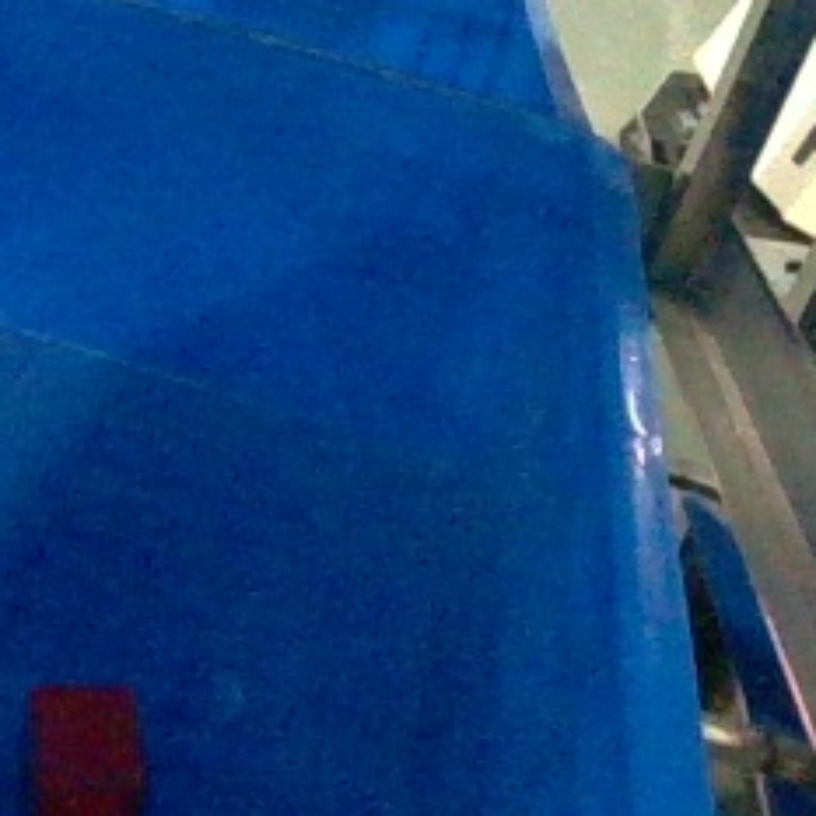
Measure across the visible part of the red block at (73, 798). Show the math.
Physical size ≈ 3.1 cm
Edge pixels: (33, 798), (145, 798)
Size in pixels = 145 - 33 = 112 px
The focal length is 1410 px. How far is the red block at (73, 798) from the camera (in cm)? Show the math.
Distance from the camera = focal length × physical size / size in pixels = 1410 × 3.1 / 112 = 39.0 cm
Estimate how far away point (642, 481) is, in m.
0.343
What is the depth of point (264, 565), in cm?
53.4
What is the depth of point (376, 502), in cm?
57.7
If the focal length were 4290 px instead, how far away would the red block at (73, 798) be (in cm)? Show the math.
Distance from the camera = focal length × physical size / size in pixels = 4290 × 3.1 / 112 = 118.7 cm
